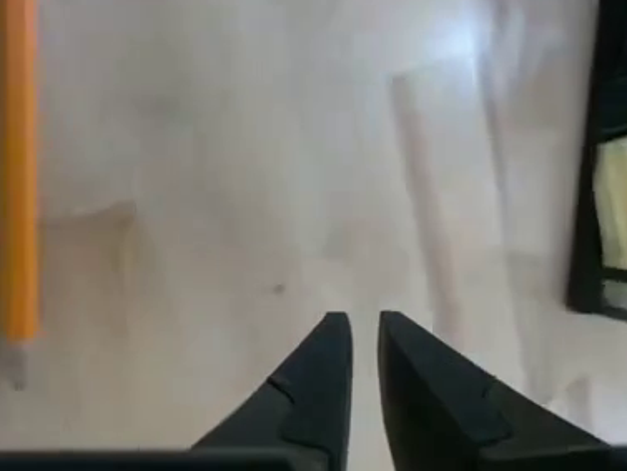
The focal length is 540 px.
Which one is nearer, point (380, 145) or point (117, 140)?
point (117, 140)

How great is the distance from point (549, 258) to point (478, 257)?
46 millimetres

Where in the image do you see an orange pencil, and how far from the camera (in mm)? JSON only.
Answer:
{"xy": [15, 137], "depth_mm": 113}

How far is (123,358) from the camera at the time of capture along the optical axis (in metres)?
0.132

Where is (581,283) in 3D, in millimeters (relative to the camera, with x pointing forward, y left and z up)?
(237, -118, -21)

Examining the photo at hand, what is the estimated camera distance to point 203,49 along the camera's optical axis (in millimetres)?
137

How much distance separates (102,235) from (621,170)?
0.671 ft

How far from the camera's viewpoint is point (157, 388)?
0.451ft

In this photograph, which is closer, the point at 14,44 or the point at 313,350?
the point at 313,350

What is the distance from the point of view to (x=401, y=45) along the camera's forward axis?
0.564ft

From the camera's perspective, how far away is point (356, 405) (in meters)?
0.175

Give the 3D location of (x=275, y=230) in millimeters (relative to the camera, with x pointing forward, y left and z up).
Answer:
(152, 11, 1)

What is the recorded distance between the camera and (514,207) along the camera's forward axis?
211mm

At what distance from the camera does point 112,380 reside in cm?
13.1

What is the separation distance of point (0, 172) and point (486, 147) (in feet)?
0.507

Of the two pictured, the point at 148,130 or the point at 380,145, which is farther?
the point at 380,145

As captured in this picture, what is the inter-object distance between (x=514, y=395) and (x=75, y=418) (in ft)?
0.336

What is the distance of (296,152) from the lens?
0.154 metres
